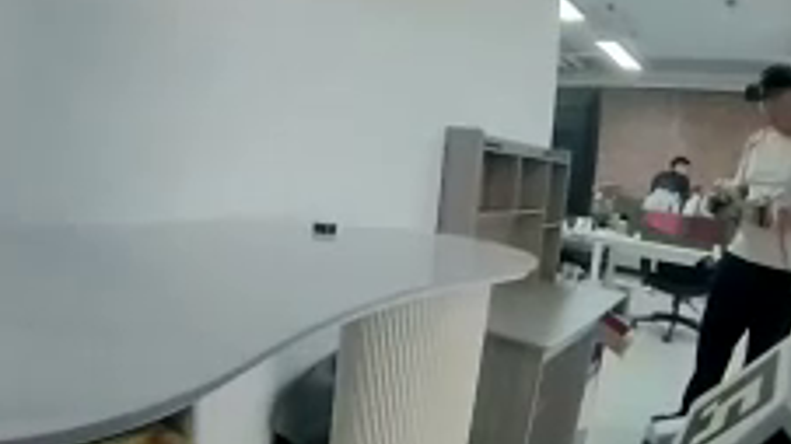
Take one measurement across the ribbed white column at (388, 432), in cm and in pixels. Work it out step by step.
Physical size ~ 26.4 cm
Endpoints: (332, 425), (467, 443)
Size in the image = sqrt((467 - 332)**2 + (443 - 425)**2) = 136 px
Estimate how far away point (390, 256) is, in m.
0.867
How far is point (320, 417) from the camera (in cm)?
118.4
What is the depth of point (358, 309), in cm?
56.5
